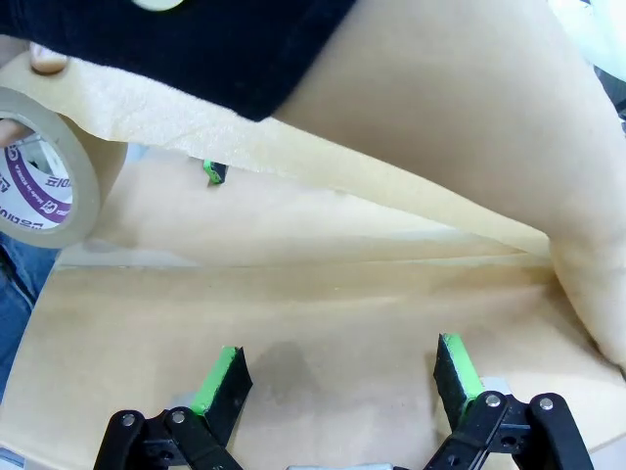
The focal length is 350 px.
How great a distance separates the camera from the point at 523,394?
14.2 cm

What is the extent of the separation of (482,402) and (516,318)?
0.342 feet

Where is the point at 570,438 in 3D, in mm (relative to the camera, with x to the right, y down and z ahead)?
(68, 52, 65)

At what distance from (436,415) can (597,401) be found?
0.10 metres

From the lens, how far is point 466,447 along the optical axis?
0.07 m

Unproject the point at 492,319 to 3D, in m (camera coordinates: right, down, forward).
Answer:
(0.097, 0.043, 0.171)

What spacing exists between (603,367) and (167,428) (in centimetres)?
21.7

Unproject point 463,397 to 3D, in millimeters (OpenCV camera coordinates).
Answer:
(48, 50, 99)

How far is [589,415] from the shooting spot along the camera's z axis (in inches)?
4.99

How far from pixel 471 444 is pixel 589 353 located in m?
0.14

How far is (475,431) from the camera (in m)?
0.08

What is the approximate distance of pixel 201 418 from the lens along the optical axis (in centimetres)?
9.9

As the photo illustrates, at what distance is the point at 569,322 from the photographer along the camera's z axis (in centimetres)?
16.6

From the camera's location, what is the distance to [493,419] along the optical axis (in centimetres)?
8.1

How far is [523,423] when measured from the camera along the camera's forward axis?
0.08 metres

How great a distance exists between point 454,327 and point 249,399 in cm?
10.7

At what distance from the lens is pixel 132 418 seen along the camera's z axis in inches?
3.52
